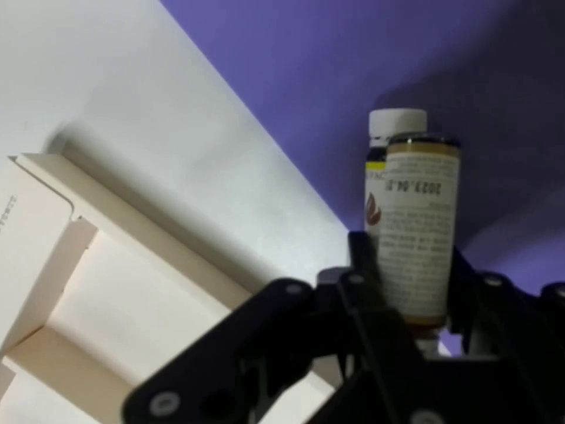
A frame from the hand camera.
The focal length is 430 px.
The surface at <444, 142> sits 13.8 centimetres from the camera.
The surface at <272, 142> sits 19.0 centimetres from the camera.
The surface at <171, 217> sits 21.0 centimetres from the camera.
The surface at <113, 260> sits 21.8 centimetres from the camera.
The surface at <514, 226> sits 17.5 centimetres from the camera.
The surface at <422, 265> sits 13.6 centimetres from the camera.
